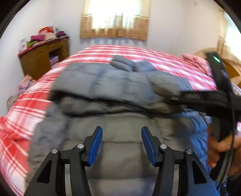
Depth-wise, of the spot at (44, 82) and the spot at (74, 69), the nearer is the spot at (74, 69).
The spot at (114, 168) lies at roughly 0.106 m from the camera.
In this image, the depth of the grey puffer jacket located at (120, 84) is roughly 0.204 m.
In this image, the depth of the spot at (98, 40) is roughly 1.666 m.
Along the camera's viewing axis, the spot at (102, 84) is 0.192 m out.
The spot at (153, 146) lies at roughly 0.076 m from the camera.
The distance between the camera and the spot at (107, 57) comes out to 0.542 m.
